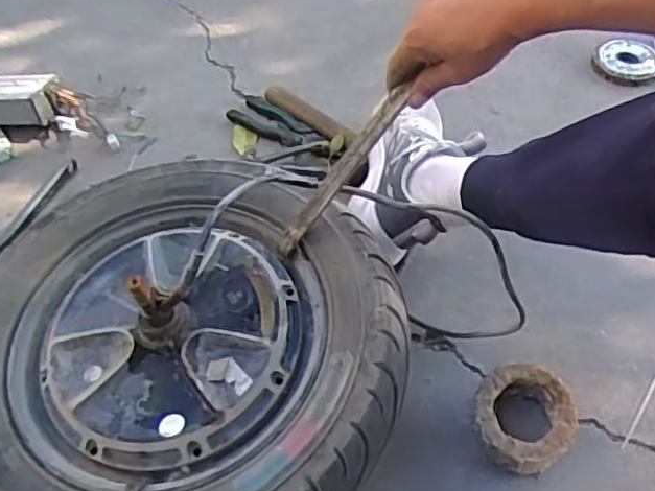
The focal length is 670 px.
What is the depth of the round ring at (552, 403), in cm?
67.6
